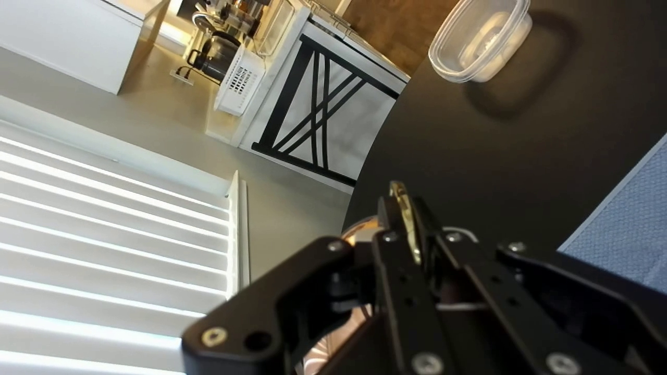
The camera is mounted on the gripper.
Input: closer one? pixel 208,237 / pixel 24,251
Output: Pixel 24,251
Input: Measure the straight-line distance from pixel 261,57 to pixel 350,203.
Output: 42.2 inches
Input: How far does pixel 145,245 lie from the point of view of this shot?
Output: 38.8 inches
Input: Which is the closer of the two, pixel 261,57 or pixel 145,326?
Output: Pixel 145,326
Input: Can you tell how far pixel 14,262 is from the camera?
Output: 30.0 inches
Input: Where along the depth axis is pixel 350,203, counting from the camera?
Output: 36.1 inches
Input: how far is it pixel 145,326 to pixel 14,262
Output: 11.1 inches
